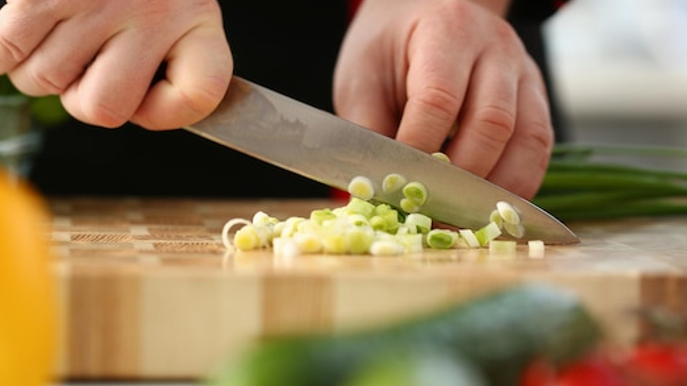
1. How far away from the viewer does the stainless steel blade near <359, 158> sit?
812 mm
